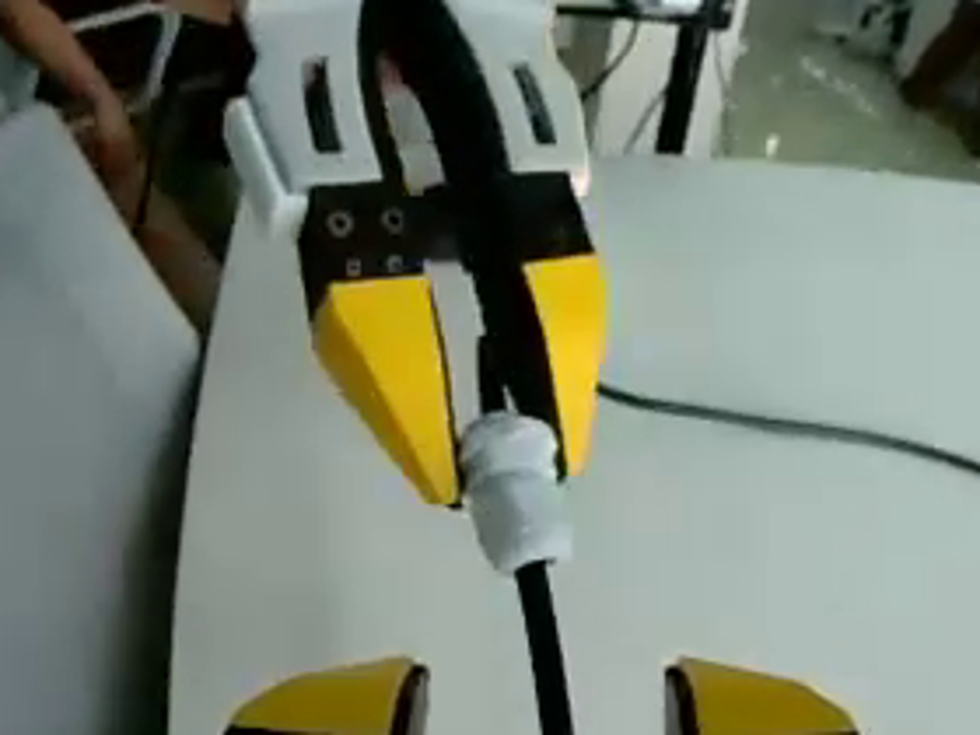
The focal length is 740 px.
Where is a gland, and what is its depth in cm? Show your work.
Position in the image: (519, 470)
Edge pixels: (462, 499), (558, 480)
Apparent span = sqrt((558 - 462)**2 + (499 - 480)**2) = 98 px
Physical span ~ 1.9 cm
Depth = focal length * physical span / apparent span = 740 * 1.9 / 98 = 14.3 cm
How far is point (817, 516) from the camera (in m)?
0.349
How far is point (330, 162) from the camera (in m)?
0.153
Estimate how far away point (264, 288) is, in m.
0.439
